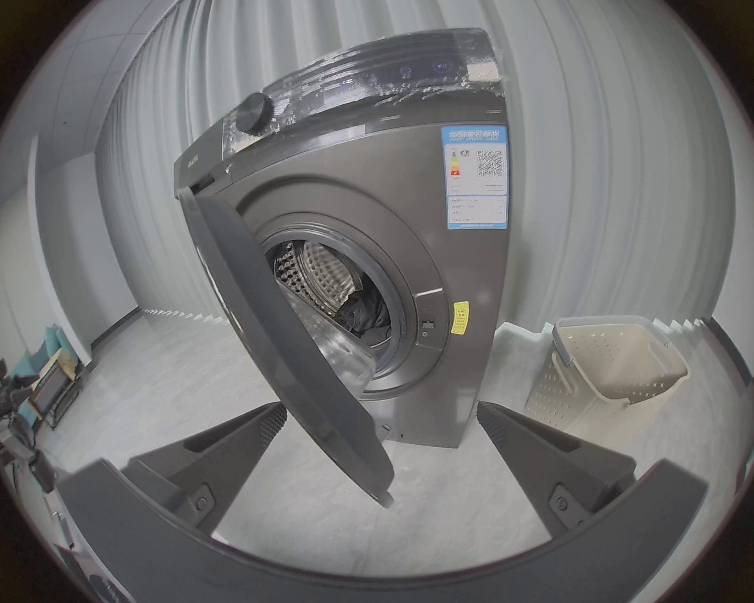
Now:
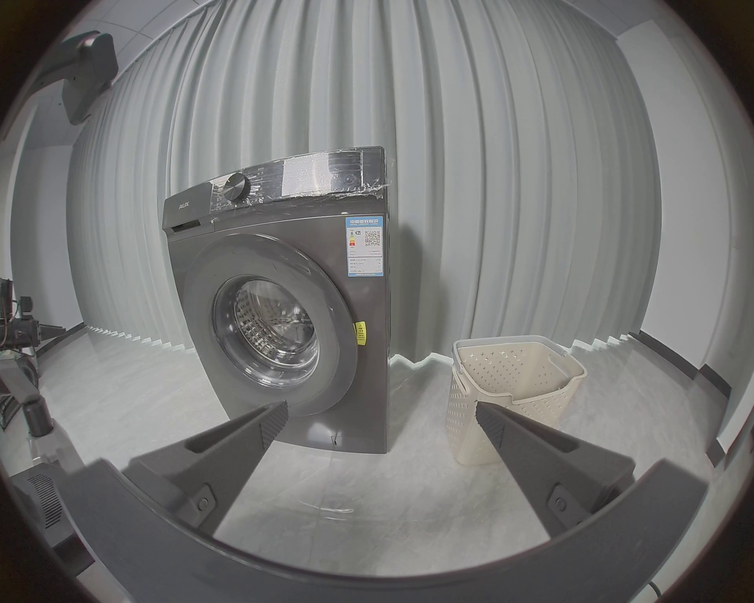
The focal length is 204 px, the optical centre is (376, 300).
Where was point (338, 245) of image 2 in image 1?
[429, 177]
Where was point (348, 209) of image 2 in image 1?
[445, 113]
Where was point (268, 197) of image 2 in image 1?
[302, 113]
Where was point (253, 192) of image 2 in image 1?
[279, 112]
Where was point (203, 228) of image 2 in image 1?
[218, 182]
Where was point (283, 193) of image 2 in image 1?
[326, 103]
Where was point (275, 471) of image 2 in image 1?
[331, 461]
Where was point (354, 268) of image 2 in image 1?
[459, 214]
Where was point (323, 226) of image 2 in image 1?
[401, 145]
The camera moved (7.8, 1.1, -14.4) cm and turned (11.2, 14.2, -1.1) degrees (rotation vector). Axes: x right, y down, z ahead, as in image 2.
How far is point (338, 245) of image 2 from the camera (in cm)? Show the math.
Same point in image 1: (429, 177)
Lens distortion: too large to triangulate
Depth by eye ≈ 36.7 cm
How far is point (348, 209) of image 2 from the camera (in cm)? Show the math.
Same point in image 1: (445, 113)
Lens distortion: too large to triangulate
Depth by eye ≈ 34.3 cm
